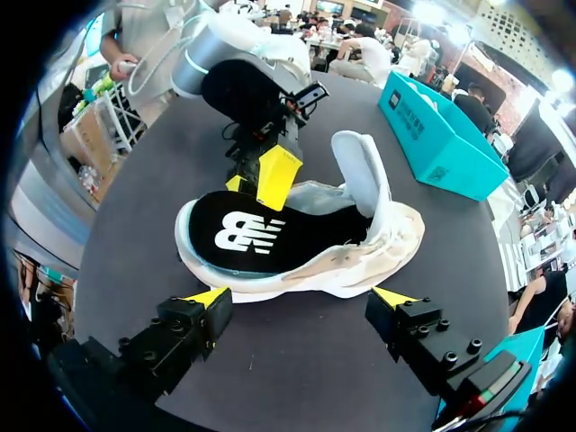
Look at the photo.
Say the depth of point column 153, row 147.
~291 mm
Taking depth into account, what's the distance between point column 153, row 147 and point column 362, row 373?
~539 mm
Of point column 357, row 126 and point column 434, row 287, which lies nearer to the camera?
point column 434, row 287
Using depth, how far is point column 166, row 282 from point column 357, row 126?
~485 mm
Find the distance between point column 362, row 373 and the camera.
~169 mm
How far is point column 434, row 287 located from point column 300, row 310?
~217 mm
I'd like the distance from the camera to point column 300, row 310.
~202 mm
